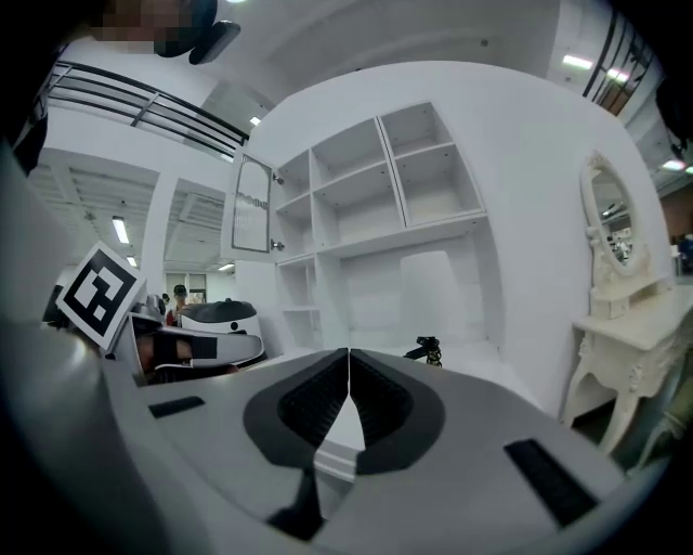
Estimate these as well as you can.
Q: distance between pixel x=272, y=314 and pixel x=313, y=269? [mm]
About 580 millimetres.
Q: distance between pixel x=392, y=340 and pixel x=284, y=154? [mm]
About 1735 millimetres.
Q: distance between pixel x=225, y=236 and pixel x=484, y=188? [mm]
About 1048 millimetres.
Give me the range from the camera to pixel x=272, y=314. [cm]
Around 124.8 centimetres.
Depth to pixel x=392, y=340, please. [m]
Its depth is about 0.788 metres.
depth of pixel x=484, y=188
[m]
Roughly 0.441 metres.
